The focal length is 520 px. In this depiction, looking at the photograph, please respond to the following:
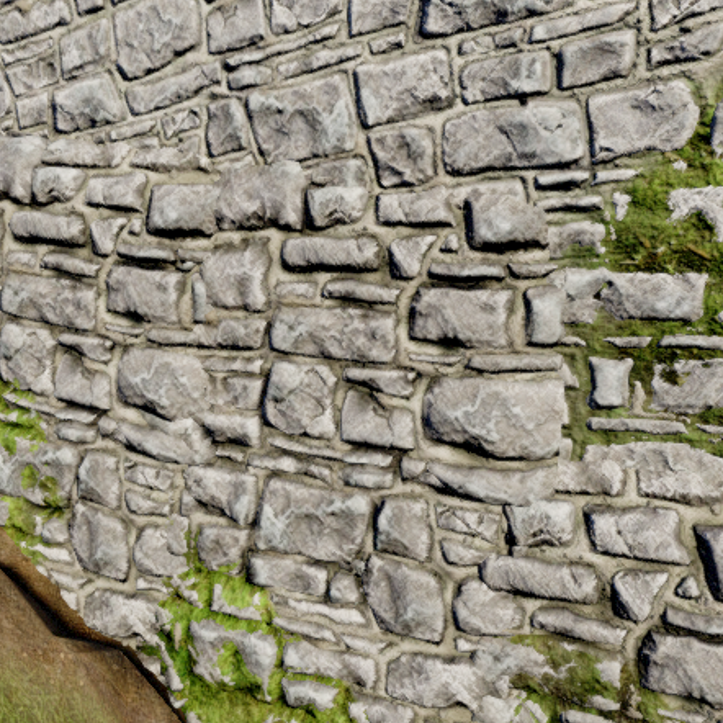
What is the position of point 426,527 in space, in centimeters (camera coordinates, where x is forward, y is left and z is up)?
(394, -45, -121)

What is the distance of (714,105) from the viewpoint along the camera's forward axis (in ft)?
9.94

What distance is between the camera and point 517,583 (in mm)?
3792

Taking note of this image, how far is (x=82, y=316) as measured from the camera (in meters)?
4.40

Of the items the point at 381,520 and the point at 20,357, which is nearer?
the point at 381,520

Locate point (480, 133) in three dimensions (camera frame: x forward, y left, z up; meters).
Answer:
(3.45, -0.76, 1.50)

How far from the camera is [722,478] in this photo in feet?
11.8

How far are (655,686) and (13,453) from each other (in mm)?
5504

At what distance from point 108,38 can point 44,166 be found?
49.1 inches

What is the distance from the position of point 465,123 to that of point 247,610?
4.07 meters

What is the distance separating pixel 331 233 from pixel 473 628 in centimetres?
302

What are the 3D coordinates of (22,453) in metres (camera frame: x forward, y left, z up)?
(4.76, 3.26, -0.88)

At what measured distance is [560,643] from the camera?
3.81m

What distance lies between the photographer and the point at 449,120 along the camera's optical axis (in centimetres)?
349

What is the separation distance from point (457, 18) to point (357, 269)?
169 cm

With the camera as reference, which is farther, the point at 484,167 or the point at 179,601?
the point at 179,601

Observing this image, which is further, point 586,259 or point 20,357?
point 20,357

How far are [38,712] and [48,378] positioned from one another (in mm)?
2613

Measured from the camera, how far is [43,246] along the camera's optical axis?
4.41 metres

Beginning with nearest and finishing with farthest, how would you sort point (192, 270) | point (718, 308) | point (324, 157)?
point (718, 308) → point (324, 157) → point (192, 270)

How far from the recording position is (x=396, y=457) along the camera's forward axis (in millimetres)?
3974

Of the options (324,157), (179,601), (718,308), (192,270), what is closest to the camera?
(718,308)

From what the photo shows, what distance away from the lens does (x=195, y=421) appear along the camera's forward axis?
4352mm
